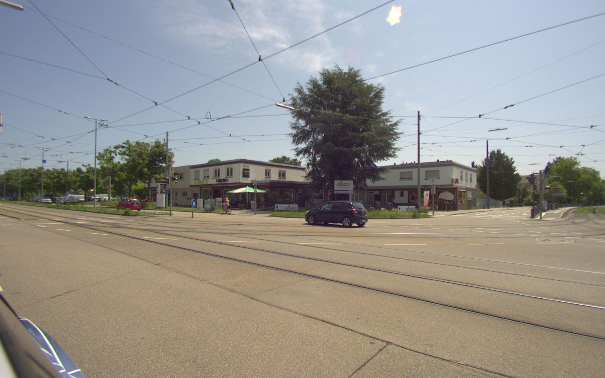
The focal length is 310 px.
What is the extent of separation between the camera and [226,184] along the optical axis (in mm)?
46647

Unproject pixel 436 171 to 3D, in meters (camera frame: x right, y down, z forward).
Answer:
(20.89, -2.36, 47.43)

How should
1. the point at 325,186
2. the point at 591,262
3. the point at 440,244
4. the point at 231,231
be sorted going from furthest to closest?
the point at 325,186, the point at 231,231, the point at 440,244, the point at 591,262

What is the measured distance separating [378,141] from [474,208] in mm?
29664

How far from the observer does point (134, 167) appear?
160 ft

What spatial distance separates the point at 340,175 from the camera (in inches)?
1638

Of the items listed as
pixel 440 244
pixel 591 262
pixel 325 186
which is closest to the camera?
pixel 591 262

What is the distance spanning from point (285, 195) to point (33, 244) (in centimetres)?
3320

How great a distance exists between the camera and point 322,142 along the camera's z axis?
41141 millimetres

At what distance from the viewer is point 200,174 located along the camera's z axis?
169 ft

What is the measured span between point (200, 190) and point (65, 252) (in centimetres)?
4814

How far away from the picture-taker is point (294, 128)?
147 feet

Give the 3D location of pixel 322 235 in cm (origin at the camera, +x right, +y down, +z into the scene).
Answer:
(101, 193, 1302)

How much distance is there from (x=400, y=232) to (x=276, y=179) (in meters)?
36.4

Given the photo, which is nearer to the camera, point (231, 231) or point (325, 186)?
point (231, 231)

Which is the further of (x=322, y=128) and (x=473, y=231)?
(x=322, y=128)

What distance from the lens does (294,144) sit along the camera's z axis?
143ft

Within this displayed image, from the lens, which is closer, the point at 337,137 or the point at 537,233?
the point at 537,233

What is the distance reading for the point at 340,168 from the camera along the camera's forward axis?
41.6 meters

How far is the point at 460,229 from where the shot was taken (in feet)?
54.0

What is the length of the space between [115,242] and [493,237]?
45.7 feet

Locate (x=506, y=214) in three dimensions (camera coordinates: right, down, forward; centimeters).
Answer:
(2779, 348, 4185)

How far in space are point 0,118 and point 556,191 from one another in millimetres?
63173
